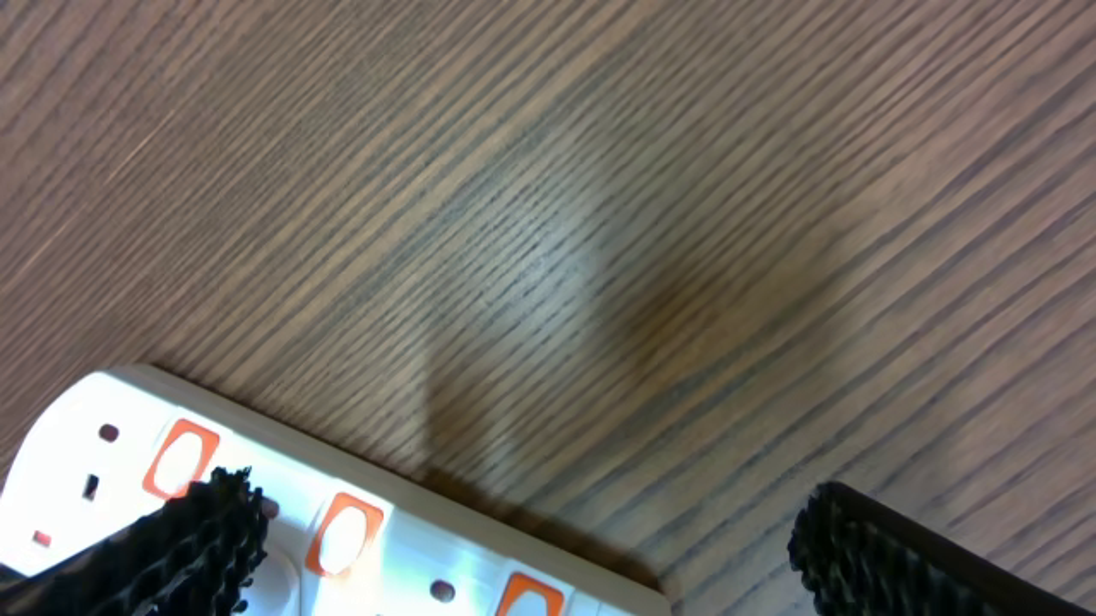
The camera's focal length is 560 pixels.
Q: Depth estimate for the orange-rimmed switch located at (189, 447), please.
A: I'd say 16.0 cm.
Q: How broad is the orange-rimmed switch located at (189, 447)?
A: Looks like 1.4 cm.
